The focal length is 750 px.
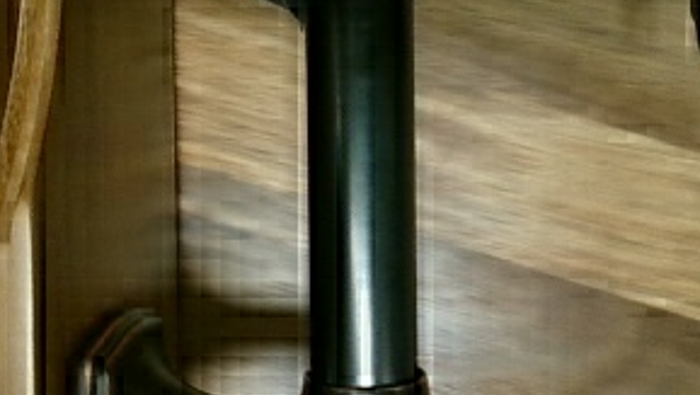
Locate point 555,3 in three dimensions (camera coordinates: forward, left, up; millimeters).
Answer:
(209, -58, 55)

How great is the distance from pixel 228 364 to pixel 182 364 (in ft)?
0.04

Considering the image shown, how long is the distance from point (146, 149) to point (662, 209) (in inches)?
5.59

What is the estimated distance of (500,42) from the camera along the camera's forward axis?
209 millimetres

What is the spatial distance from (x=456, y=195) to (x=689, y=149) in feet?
0.22

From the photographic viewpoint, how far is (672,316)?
213 millimetres

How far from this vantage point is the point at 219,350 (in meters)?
0.21

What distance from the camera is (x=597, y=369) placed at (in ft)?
0.70

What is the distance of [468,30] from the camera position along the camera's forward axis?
20.9 cm

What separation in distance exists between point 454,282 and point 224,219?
67 mm

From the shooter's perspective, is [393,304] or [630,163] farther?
[630,163]

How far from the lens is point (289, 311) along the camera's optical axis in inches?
8.33

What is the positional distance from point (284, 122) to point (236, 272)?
0.04 meters

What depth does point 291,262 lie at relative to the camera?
21.1 cm

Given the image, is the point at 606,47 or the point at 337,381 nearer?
the point at 337,381

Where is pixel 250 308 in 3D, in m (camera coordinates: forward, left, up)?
(0.212, 0.028, -0.031)

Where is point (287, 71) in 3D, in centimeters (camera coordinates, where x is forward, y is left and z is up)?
(20.9, 1.8, 3.5)

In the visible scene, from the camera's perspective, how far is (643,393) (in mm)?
213

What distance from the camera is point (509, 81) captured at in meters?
0.21
